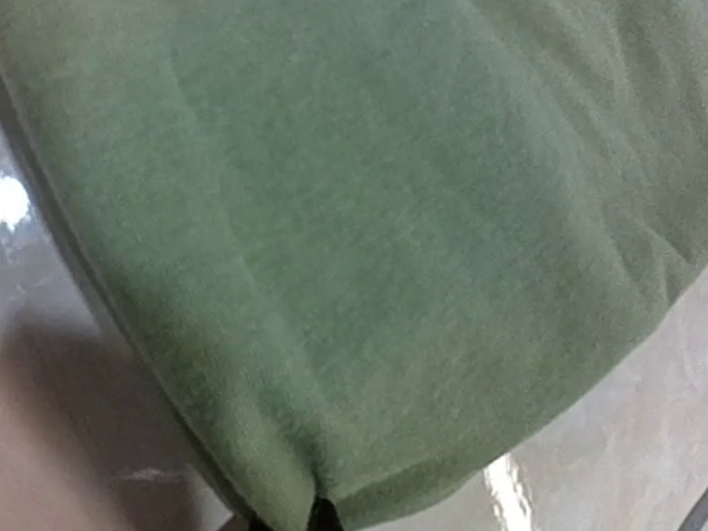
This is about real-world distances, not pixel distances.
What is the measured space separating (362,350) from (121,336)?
0.142 feet

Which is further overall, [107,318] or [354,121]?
[354,121]

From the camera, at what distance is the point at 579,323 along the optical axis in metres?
0.138

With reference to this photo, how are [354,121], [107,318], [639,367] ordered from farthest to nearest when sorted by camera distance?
[639,367] → [354,121] → [107,318]

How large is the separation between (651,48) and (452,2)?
0.098 m

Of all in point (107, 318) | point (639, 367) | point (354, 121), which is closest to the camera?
point (107, 318)

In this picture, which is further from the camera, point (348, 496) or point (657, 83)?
point (657, 83)

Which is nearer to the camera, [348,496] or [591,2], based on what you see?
[348,496]

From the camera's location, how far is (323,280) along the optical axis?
0.105 m

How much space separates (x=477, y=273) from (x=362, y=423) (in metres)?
0.041

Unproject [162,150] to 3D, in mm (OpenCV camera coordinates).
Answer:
(-31, -19, 89)

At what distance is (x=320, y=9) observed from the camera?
0.358 ft

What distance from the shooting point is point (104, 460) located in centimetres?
8.4

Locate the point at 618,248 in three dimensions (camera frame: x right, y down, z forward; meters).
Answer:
(0.074, -0.004, 0.151)

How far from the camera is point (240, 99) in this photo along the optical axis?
0.100m

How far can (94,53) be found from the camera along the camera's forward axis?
0.083m

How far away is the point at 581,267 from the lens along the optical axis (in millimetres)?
139

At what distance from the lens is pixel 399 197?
4.52 inches

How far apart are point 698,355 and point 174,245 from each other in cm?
18.2

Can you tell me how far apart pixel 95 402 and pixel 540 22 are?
139 millimetres

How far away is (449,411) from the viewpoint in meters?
0.115

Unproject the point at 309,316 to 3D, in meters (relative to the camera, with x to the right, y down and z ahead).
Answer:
(-0.008, 0.009, 0.102)

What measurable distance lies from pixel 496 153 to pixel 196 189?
70mm
